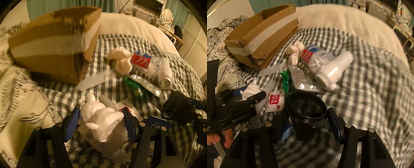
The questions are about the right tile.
Checking the white bottle @ (334, 69) against the cream fleece cover @ (342, 18), the one with less depth is the white bottle.
The green-and-white checked blanket @ (370, 91) and the knotted white cloth @ (294, 52) sit about 8 inches from each other.
The open cardboard box @ (262, 34) is at a depth of 7 inches.
The vector from the red printed square @ (274, 103) to the open cardboard box @ (262, 34) has a length of 8 inches.
The distance from the cream fleece cover @ (342, 18) to the spot at pixel (279, 52) is 13 inches.
The camera depth at the spot at pixel (243, 102) is 4 inches.
